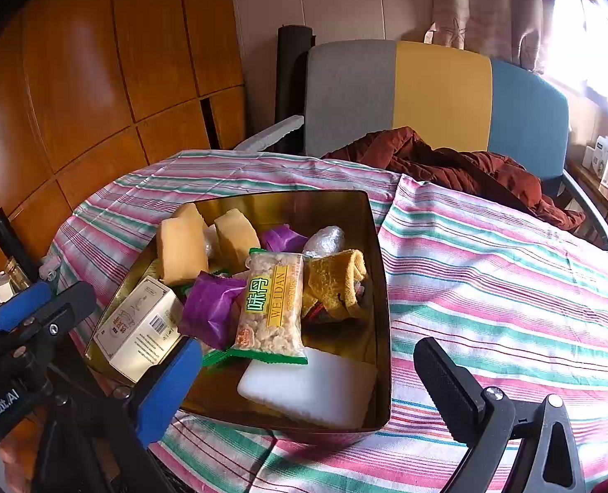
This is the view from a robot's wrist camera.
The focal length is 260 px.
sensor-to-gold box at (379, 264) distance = 22.4 centimeters
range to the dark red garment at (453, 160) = 50.7 centimeters
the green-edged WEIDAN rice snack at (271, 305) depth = 19.9 centimeters
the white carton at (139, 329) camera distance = 18.6 centimeters
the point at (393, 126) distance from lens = 86.5 centimeters
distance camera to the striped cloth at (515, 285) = 24.4 centimeters
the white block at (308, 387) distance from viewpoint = 16.5 centimeters
